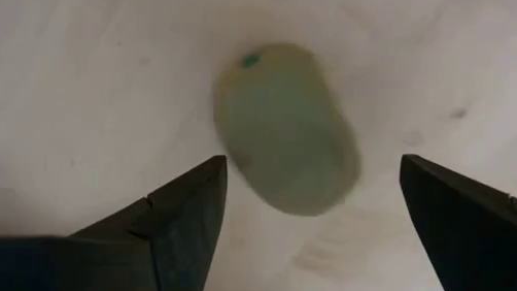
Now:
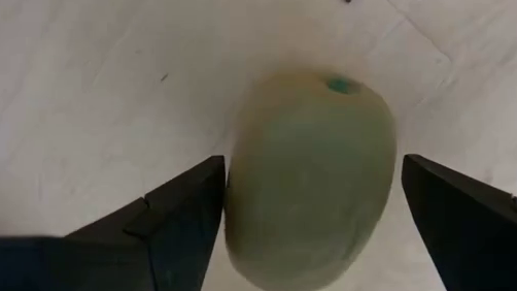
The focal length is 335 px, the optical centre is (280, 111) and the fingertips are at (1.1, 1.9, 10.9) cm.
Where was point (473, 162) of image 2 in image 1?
[401, 122]
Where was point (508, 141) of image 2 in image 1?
[428, 106]
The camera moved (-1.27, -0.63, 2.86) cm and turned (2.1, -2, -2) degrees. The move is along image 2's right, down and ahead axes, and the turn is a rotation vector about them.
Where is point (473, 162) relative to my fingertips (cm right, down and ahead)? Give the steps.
In image 1: (401, 122)
Lens distortion: small
With the camera's turn undone = (401, 122) rotated by (-2.1, 2, 2) degrees = (414, 139)
Shift in x = 414 − 473 = -59 px
Pixels from centre = 414 − 280 = 134 px
Depth = (focal length × move right − pixels from centre × move ahead) / shift = (335 × (-1.27) − 134 × 2.86) / (-59) = (-425.45 − 383.24) / (-59) = -808.69 / (-59) = 13.7 cm
Right of the camera = (x − centre x) × depth / focal length = (473 − 280) × 13.7 / 335 = 7.9 cm
Down from the camera = (y − centre y) × depth / focal length = (162 − 111) × 13.7 / 335 = 2.1 cm
From the fingertips = (right, down, depth) − fingertips = (7.9, 2.1, 13.7) − (1.1, 1.9, 10.9) = (6.8, 0.2, 2.8) cm
If I closed now, would that point be between the fingertips? no
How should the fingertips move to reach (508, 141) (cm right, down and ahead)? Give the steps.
In image 1: (428, 106)
Lens distortion: small
With the camera's turn undone = (428, 106) rotated by (-2.1, 2, 2) degrees = (442, 124)
Shift in x = 442 − 508 = -66 px
Pixels from centre = 442 − 280 = 162 px
Depth = (focal length × move right − pixels from centre × move ahead) / shift = (335 × (-1.27) − 162 × 2.86) / (-66) = (-425.45 − 463.32) / (-66) = -888.77 / (-66) = 13.5 cm
Right of the camera = (x − centre x) × depth / focal length = (508 − 280) × 13.5 / 335 = 9.2 cm
Down from the camera = (y − centre y) × depth / focal length = (141 − 111) × 13.5 / 335 = 1.2 cm
From the fingertips = (right, down, depth) − fingertips = (9.2, 1.2, 13.5) − (1.1, 1.9, 10.9) = (8.1, -0.7, 2.6) cm
If I closed now, would that point be between the fingertips? no
